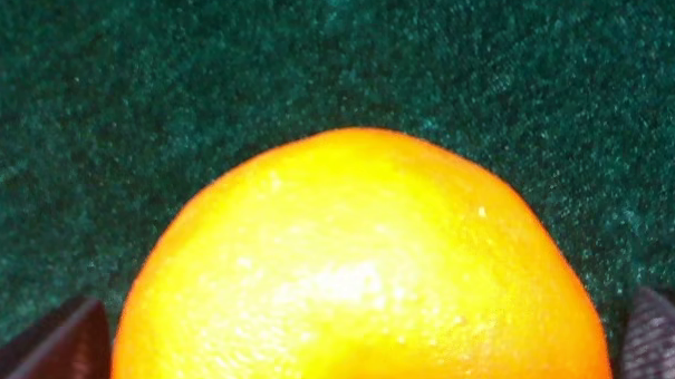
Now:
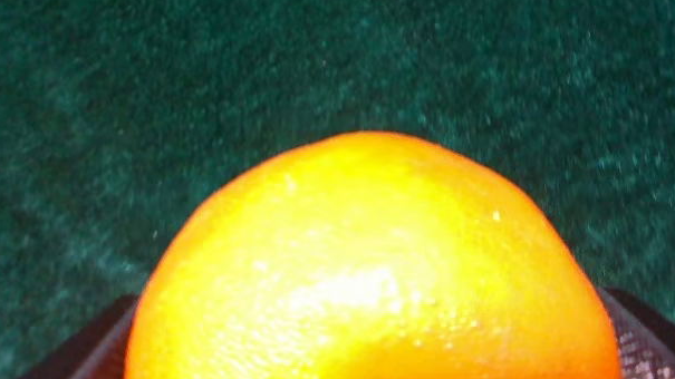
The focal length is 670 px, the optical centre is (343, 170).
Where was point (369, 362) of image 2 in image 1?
moved
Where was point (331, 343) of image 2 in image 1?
moved
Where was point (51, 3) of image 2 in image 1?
out of view
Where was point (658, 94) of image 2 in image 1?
out of view
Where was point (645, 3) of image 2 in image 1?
out of view
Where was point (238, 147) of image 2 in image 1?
hidden
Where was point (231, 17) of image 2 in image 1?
[229, 106]
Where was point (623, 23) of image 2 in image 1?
out of view
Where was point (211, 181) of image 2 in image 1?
hidden
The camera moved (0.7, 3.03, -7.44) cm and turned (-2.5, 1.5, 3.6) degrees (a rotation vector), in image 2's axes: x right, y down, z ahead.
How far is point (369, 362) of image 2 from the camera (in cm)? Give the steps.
In image 1: it moved, so can't triangulate
Depth ≈ 7.7 cm
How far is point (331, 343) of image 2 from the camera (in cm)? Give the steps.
In image 1: it moved, so can't triangulate
Depth ≈ 7.7 cm
